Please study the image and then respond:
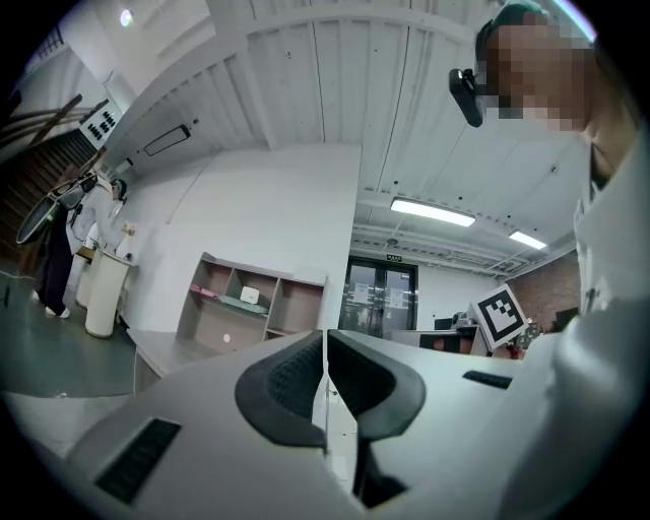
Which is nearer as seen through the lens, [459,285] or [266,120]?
[266,120]

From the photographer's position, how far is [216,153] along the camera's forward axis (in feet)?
5.581

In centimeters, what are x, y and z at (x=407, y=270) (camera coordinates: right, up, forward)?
(215.2, -32.8, 367.4)

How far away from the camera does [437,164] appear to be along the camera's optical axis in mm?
1417

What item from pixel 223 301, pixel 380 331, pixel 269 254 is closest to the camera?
pixel 223 301

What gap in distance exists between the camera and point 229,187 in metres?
1.339

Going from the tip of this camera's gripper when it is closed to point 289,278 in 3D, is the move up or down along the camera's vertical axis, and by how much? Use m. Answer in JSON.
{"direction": "down", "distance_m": 0.058}

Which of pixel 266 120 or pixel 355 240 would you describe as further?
pixel 355 240

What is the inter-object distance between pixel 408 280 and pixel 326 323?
136.89 inches

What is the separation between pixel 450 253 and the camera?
9.678ft

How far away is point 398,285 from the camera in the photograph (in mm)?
3547

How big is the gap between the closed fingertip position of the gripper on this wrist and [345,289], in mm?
3571

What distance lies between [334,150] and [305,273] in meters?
1.369

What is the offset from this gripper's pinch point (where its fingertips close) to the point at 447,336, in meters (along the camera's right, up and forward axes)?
(0.149, -0.048, 0.043)

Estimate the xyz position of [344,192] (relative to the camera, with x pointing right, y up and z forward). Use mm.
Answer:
(165, 537, 1188)

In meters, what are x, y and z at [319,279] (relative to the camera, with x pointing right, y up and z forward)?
(-0.031, -0.130, 0.901)

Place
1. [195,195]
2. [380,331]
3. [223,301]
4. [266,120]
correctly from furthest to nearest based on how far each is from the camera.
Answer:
[380,331]
[195,195]
[266,120]
[223,301]

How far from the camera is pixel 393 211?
7.741 ft

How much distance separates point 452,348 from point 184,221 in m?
1.989

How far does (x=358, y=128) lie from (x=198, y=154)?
239.8cm

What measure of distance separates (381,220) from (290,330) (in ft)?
8.015

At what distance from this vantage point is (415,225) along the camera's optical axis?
253.9 cm

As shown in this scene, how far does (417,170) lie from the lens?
1.578 meters

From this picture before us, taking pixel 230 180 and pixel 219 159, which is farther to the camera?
pixel 219 159

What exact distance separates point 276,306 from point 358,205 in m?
2.120

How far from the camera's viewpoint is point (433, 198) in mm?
1904

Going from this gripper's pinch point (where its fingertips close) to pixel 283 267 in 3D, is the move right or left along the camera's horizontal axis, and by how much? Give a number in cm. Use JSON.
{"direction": "left", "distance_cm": 27.1}
